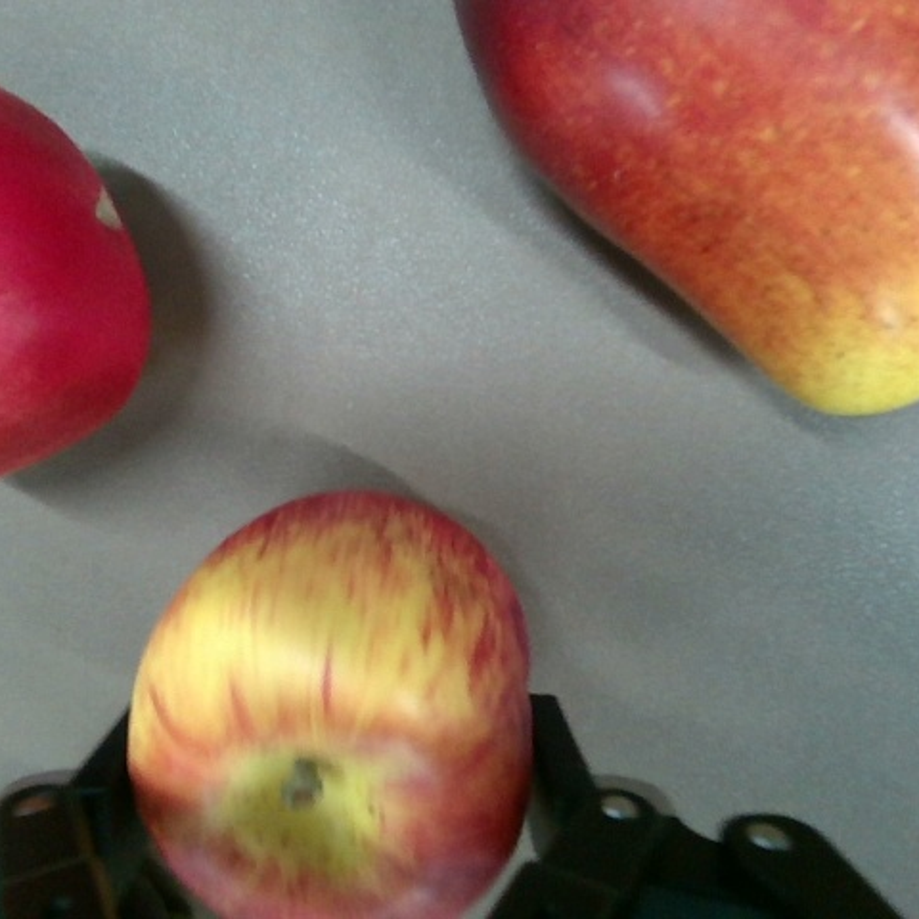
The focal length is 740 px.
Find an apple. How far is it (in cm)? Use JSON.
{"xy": [330, 736], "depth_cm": 10.7}
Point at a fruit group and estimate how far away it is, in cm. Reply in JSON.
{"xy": [789, 154], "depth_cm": 10.3}
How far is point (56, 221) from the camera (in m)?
0.115
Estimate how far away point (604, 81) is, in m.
0.108
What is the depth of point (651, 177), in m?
0.112
